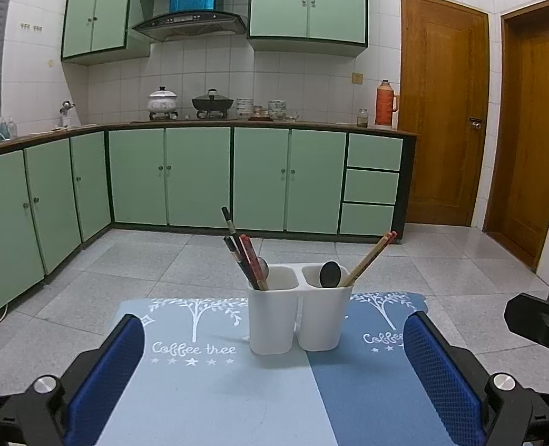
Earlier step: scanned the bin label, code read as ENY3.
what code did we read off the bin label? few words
Bin label code ENY3

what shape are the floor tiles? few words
Square or rectangular slabs

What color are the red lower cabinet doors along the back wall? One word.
Green

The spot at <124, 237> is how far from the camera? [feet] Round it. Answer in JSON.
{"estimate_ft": 7}

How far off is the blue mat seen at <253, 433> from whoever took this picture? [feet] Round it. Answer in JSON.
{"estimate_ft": 1}

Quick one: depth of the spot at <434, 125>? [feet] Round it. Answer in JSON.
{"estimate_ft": 8}

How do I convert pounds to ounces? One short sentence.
Multiply the pounds by 16 to get ounces.

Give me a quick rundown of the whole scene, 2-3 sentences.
A kitchen with green cabinets, a dark countertop and white tiled walls, with wooden doors on the right. In the foreground, a white two-compartment holder with utensils stands on a blue mat with tree drawings. Blue-padded gripper fingers show at the lower left and right.

